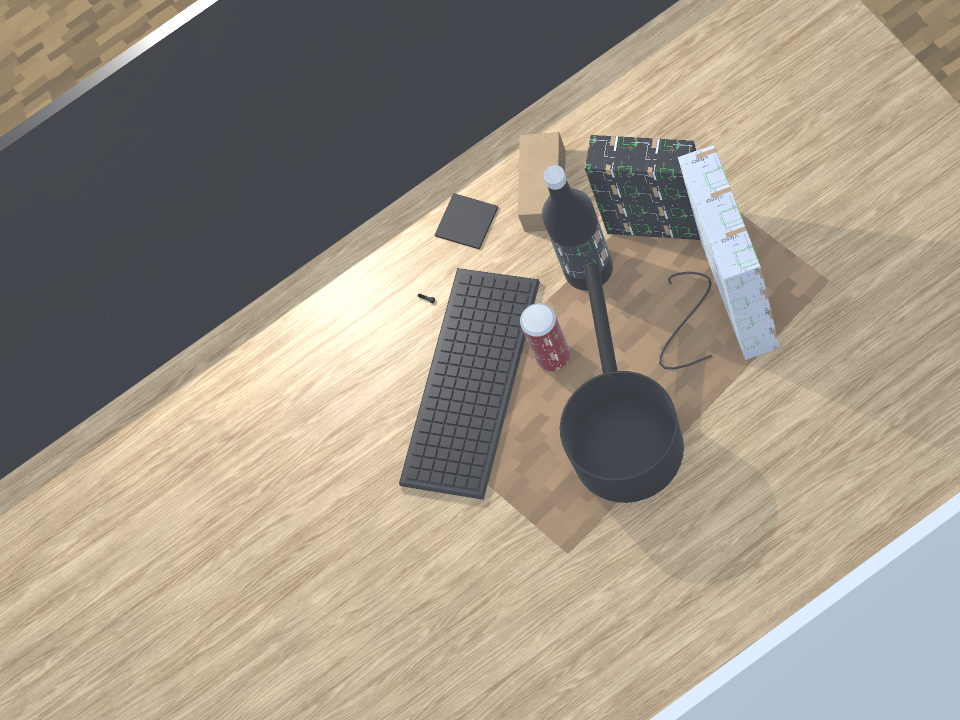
How far apart, point to point, are the bottle at pixel (574,230) and the box at pixel (531,175) (m)? Answer: 0.2 m
What's the distance from my viewpoint to pixel (539,179) (m)? Answer: 4.0 m
Estimate, in the real 3D scene, the distance from the pot at pixel (620,422) to the can at pixel (545,337). (Unit: m) Answer: 0.2 m
How far away does the box at pixel (531,175) sit from the point where this was shot (m)? Answer: 4.0 m
Find the distance between the bottle at pixel (574,230) and the camera. (Unit: m) Answer: 3.8 m
What's the depth to the pot at pixel (620,422) (m)? Answer: 3.8 m
What depth does the camera see the can at pixel (545,337) at (m)? Answer: 3.8 m
How much distance separates the camera from pixel (886,276) (m)? Answer: 3.9 m
